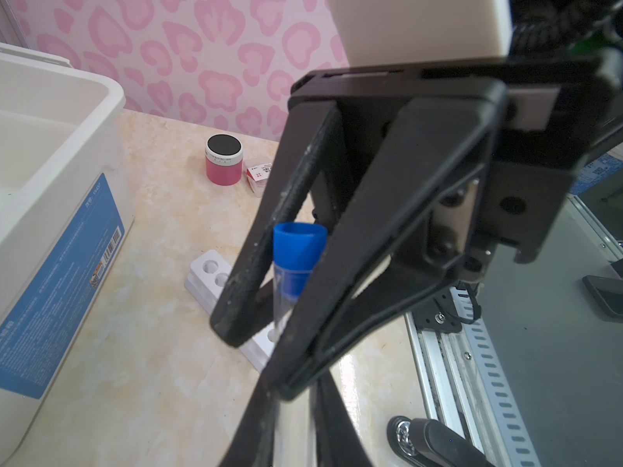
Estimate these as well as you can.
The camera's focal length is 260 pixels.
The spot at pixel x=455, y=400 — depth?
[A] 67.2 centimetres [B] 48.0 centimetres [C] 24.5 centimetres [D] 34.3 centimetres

[D] 34.3 centimetres

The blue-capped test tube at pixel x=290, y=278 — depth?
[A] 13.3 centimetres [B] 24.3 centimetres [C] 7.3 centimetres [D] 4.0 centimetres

[C] 7.3 centimetres

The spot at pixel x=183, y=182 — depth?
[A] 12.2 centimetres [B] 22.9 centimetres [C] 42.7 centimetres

[C] 42.7 centimetres

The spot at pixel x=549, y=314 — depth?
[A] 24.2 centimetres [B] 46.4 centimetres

[B] 46.4 centimetres

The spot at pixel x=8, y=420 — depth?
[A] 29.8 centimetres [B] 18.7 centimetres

[B] 18.7 centimetres

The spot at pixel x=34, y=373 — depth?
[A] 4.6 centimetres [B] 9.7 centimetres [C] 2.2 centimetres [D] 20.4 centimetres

[D] 20.4 centimetres

